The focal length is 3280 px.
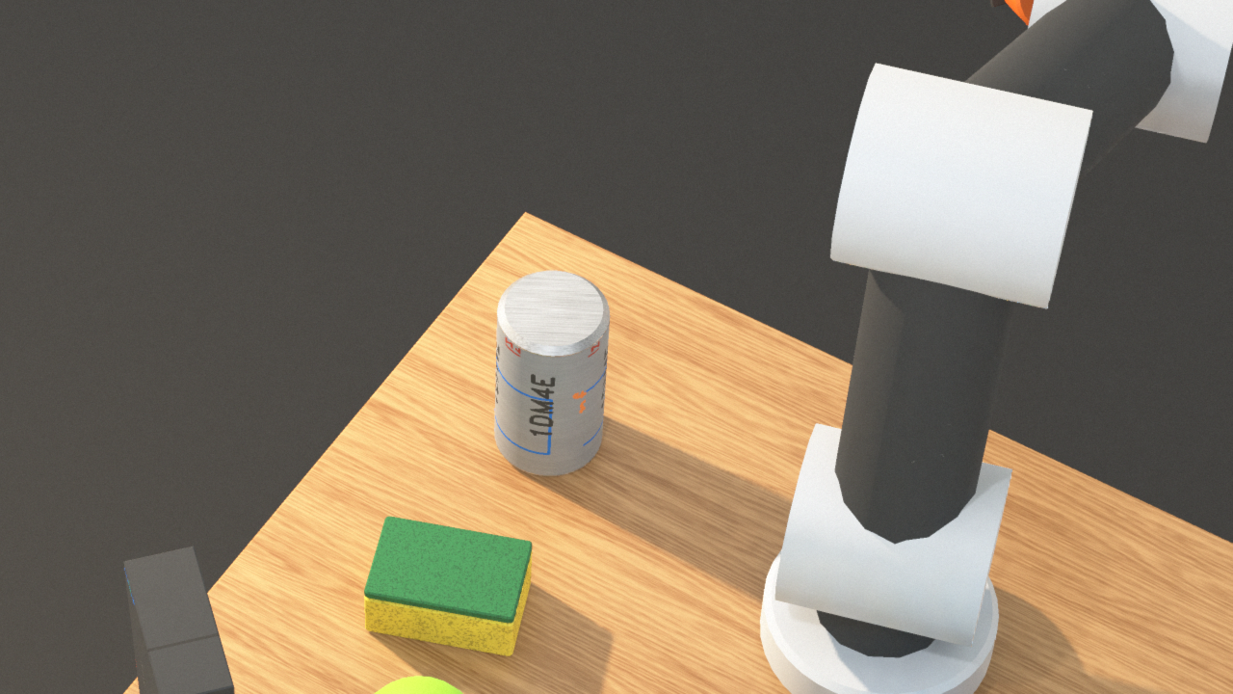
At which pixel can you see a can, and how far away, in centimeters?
(551, 372), 191.1 centimeters

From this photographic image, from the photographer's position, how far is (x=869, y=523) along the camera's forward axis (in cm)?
179.7

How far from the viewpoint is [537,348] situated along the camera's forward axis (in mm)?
1900

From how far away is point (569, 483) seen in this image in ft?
6.527

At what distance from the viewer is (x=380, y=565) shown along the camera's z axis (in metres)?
1.895

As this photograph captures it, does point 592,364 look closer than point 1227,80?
Yes

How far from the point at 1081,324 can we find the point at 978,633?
1.263 metres

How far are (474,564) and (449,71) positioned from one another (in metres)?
1.455

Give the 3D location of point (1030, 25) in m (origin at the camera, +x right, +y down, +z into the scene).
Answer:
(0.233, -0.181, 1.847)

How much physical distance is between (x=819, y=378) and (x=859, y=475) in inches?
10.72

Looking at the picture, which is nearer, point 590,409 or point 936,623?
point 936,623

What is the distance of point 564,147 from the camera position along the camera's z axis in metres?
3.233

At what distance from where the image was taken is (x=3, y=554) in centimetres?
288.8

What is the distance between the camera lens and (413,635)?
1.906 meters

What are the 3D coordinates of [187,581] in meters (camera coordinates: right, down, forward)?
(-0.224, 0.123, 1.714)

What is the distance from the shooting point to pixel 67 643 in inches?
111.44

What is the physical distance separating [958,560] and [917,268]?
20.9 cm
